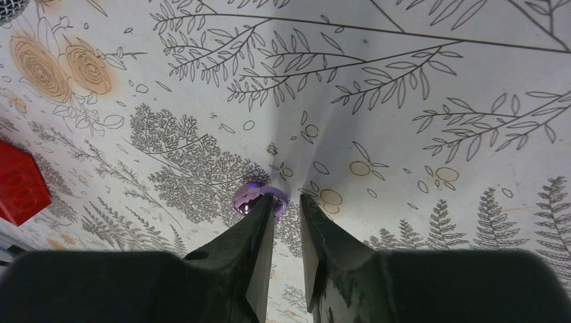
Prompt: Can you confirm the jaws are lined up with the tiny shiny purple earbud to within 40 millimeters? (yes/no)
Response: Yes

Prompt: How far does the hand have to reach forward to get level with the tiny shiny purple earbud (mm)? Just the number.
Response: 5

